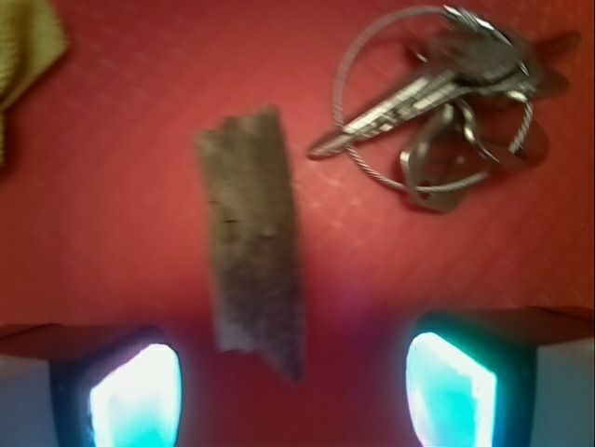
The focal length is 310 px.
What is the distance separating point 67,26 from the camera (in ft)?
0.312

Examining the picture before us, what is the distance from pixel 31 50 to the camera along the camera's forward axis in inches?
3.58

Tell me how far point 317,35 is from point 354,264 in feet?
0.233

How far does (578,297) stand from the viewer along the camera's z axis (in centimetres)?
8.6

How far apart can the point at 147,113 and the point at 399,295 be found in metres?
0.095

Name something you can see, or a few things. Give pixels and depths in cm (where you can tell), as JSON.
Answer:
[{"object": "chip", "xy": [253, 239]}, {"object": "keys", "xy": [447, 94], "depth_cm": 7.9}]

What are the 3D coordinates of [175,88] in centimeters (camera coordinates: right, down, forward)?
(-3.4, -4.4, 9.4)

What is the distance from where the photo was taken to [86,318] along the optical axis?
0.310 ft

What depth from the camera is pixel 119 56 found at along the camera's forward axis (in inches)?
3.76

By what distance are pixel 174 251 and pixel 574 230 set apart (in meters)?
0.123

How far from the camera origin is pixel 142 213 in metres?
0.094

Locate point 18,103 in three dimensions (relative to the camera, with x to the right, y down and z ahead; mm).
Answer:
(-92, -43, 96)

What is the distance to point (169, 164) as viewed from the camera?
9.4cm

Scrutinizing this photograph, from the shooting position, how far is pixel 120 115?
0.095 m

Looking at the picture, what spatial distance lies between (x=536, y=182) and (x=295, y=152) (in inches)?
2.90
